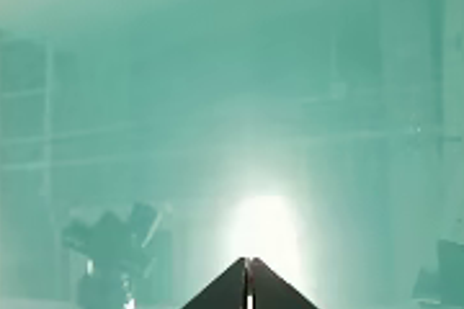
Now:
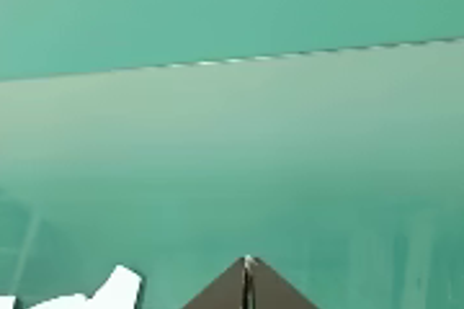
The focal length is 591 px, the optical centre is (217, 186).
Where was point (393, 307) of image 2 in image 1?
[376, 75]
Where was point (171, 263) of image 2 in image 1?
[86, 79]
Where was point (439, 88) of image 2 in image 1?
out of view
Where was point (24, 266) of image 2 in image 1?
out of view
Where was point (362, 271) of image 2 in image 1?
[329, 34]
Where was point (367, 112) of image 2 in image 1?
out of view
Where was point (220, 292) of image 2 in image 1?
on the gripper
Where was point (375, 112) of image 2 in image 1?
out of view
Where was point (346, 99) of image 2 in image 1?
out of view
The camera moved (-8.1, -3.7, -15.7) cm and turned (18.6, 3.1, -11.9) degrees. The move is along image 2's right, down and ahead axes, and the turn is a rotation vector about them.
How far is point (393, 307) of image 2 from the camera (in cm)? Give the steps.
Match in image 1: (376, 75)
Lens distortion: small
With the camera's turn undone = (376, 75) rotated by (-18.6, -3.1, 11.9) degrees = (342, 299)
Disparity in x = 342 − 393 = -51 px
Pixels from centre = 342 − 217 = 125 px
Depth = (focal length × move right − pixels from centre × move ahead) ÷ disparity = (591 × (-8.1) − 125 × (-15.7)) ÷ (-51) = (-4787.1 − (-1962.5)) ÷ (-51) = -2824.6 ÷ (-51) = 55.4 cm
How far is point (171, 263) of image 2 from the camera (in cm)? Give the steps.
Match in image 1: (86, 79)
Lens distortion: small
With the camera's turn undone = (86, 79) rotated by (-18.6, -3.1, 11.9) degrees = (59, 243)
Disparity in x = 59 − 171 = -112 px
Pixels from centre = 59 − 217 = -158 px
Depth = (focal length × move right − pixels from centre × move ahead) ÷ disparity = (591 × (-8.1) − (-158) × (-15.7)) ÷ (-112) = (-4787.1 − 2480.6) ÷ (-112) = -7267.7 ÷ (-112) = 64.9 cm
